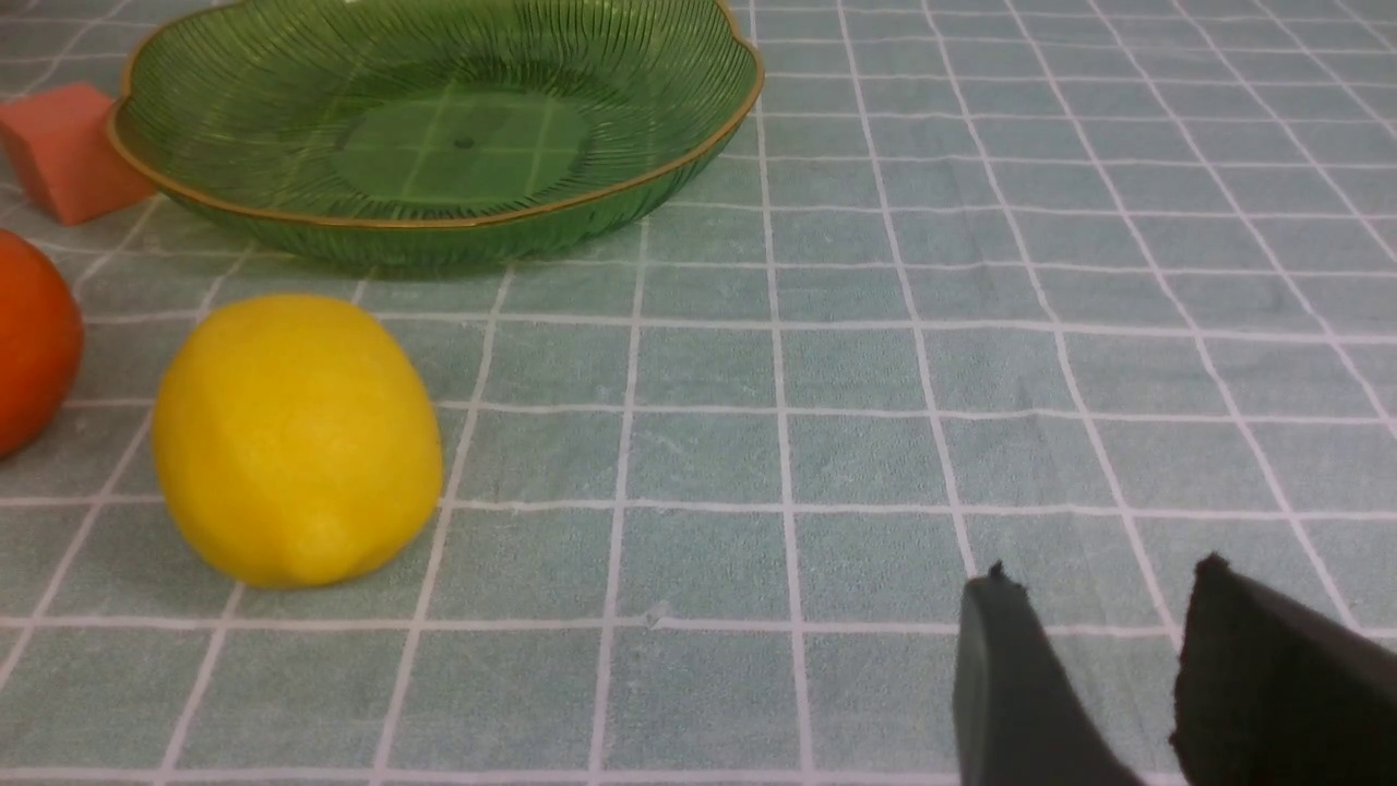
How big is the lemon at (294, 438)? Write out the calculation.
Real size ≈ 7.6 cm
Endpoints: (268, 296), (322, 584)
Size in pixels = sqrt((322 - 268)^2 + (584 - 296)^2) = 293 px
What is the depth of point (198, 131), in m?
0.403
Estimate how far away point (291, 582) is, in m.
0.240
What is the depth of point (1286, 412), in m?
0.318
